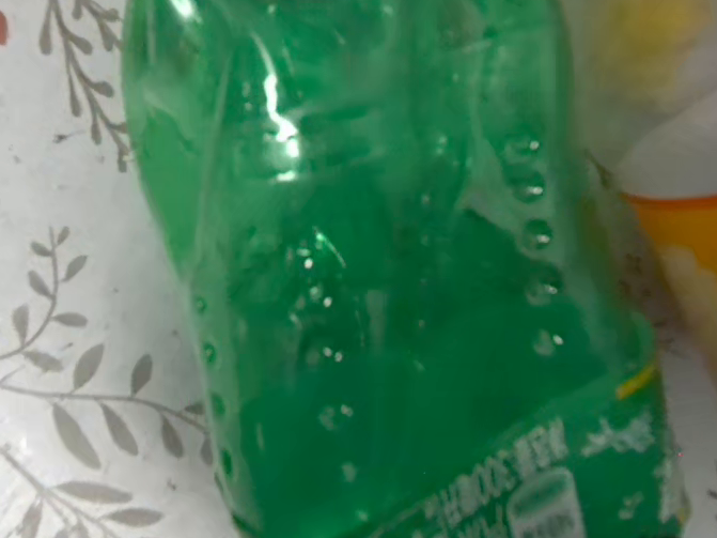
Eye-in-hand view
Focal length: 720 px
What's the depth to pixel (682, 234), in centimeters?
Estimated at 10.2 cm.

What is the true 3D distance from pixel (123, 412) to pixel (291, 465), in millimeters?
The distance is about 53 mm.

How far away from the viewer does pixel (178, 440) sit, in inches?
5.3 in from the camera.

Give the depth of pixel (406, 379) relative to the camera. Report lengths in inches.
The depth is 3.7 in.

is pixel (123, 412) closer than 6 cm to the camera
No.

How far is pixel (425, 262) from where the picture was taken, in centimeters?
9.0 cm.

